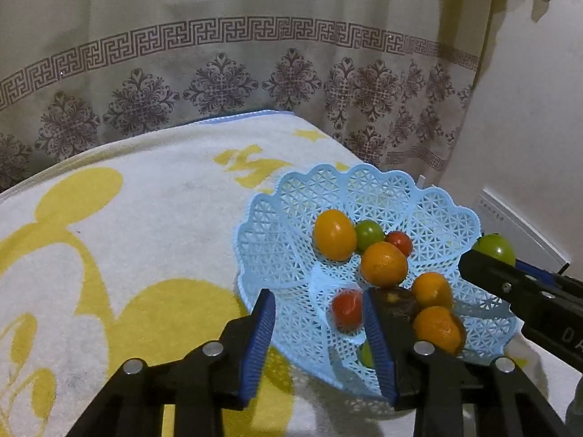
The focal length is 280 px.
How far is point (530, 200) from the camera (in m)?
0.719
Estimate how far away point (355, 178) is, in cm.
26.6
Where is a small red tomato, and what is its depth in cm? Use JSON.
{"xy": [348, 309], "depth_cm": 18.2}
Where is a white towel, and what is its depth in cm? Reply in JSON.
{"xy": [110, 216], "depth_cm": 24.6}
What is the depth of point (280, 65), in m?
0.487
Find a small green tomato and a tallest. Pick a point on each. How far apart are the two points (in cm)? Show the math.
Small green tomato: at (369, 234), depth ≈ 23.7 cm
Tallest: at (335, 234), depth ≈ 22.3 cm
Gap across the image ≈ 3.1 cm
Depth gap = 23.7 − 22.3 = 1.4 cm
Distance = √(gap across the image² + depth gap²) = √(3.1² + 1.4²) = 3.4 cm
